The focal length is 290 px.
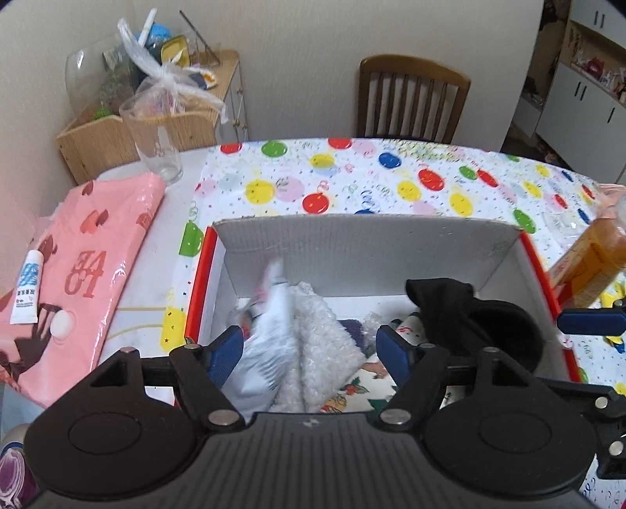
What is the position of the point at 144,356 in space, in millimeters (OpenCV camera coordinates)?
(-166, 96, 249)

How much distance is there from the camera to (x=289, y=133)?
1.10 meters

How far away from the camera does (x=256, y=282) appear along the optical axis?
0.27 m

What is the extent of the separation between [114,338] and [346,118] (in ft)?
3.61

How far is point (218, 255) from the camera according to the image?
213 mm

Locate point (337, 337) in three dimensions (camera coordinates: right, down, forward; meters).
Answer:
(0.020, 0.057, 0.213)

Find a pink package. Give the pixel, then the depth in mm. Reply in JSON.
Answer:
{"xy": [87, 251], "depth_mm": 310}

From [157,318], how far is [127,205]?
17.4 centimetres

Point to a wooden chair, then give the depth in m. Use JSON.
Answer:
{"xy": [411, 102], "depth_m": 1.006}

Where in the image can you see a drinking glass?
(155,144)

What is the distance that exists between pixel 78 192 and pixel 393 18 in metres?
1.06

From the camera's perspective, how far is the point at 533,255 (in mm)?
201

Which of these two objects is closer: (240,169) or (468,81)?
(240,169)

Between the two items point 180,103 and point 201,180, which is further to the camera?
point 180,103

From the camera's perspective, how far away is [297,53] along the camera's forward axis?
0.83m

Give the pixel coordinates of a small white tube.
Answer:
[27,289]

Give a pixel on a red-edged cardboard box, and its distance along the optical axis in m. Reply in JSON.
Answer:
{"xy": [352, 243], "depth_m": 0.234}

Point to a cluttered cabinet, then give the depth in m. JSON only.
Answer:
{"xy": [195, 129], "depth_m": 0.445}

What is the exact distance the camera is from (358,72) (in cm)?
91.0

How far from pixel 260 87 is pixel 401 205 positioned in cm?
83.3

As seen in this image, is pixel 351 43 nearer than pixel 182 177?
No

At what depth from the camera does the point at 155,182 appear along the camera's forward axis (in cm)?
35.5

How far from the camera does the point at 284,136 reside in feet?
3.63
